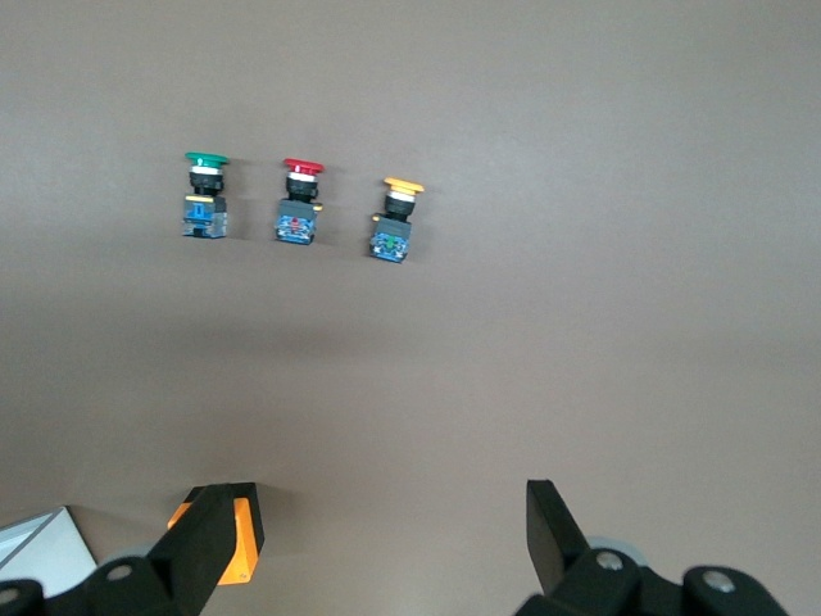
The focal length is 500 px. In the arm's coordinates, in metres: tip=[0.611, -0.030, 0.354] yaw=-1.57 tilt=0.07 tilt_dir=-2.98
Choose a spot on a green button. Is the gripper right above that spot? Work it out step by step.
Green button: pixel (203, 195)
Going straight down, the gripper lands at: (395, 303)
Gap right in the picture ≈ -0.176 m
Gap up in the picture ≈ 0.110 m
Picture right, in the arm's axes = (cos(yaw), sin(yaw)) = (cos(-1.57), sin(-1.57)) = (0.001, -1.000)
Picture up, in the arm's axes = (-sin(yaw), cos(yaw)) = (1.000, 0.001)
Move = gap right × picture right + gap up × picture up = -0.176 × (0.001, -1.000) + 0.110 × (1.000, 0.001) = (0.110, 0.176) m
Goal = tip + move = (0.611, -0.030) + (0.110, 0.176) = (0.721, 0.146) m
Length of the move = √(0.110² + 0.176²) = 0.208 m
Lined up (within 0.02 m)? 0.208 ≥ 0.02, so no
